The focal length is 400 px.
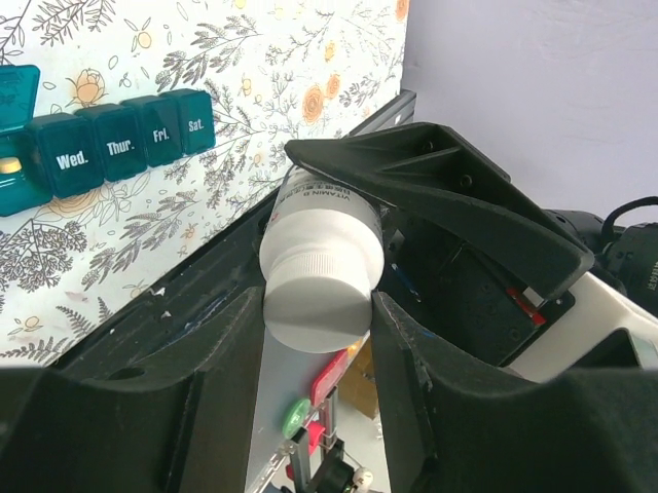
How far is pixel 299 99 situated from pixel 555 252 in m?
0.315

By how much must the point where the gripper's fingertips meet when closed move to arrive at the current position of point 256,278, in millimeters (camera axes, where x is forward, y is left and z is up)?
(303, 71, -14)

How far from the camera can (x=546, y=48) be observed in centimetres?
51.2

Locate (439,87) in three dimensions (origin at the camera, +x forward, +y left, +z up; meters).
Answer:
(0.616, -0.182, 0.250)

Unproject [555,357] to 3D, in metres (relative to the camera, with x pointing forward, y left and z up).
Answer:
(0.171, -0.100, -0.046)

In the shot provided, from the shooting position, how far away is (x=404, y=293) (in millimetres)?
212

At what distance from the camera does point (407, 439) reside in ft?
0.282

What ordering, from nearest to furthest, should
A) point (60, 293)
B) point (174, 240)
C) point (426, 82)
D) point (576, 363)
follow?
point (576, 363)
point (60, 293)
point (174, 240)
point (426, 82)

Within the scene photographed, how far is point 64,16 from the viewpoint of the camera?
0.204m

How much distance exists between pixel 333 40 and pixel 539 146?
36.0 centimetres

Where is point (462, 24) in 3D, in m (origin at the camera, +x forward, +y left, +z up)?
(0.546, -0.193, 0.309)

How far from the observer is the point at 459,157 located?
184 millimetres

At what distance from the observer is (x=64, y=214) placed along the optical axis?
24.1 centimetres

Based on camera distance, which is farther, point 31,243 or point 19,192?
point 31,243

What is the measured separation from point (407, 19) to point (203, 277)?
1.547 ft

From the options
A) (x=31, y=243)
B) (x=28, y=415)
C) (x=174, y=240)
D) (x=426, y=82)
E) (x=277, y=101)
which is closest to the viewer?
(x=28, y=415)

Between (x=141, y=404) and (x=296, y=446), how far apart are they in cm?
77.7

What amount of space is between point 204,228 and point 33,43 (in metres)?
0.179

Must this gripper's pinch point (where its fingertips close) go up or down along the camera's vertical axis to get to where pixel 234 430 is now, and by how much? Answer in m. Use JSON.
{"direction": "down", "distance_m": 0.026}

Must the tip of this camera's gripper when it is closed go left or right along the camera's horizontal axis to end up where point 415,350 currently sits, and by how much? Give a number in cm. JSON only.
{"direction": "right", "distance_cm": 2.2}

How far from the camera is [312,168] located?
0.166m

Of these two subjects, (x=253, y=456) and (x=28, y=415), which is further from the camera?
(x=253, y=456)

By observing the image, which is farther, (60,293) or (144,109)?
(60,293)

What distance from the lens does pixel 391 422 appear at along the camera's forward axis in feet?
0.347

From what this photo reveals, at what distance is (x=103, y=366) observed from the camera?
312 mm

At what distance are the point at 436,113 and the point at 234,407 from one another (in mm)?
638

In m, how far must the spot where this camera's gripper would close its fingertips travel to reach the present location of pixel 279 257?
0.021
